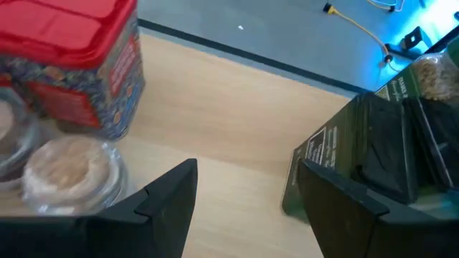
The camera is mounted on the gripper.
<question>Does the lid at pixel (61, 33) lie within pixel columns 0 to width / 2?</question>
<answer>Yes</answer>
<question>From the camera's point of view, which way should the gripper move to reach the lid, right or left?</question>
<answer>Left</answer>
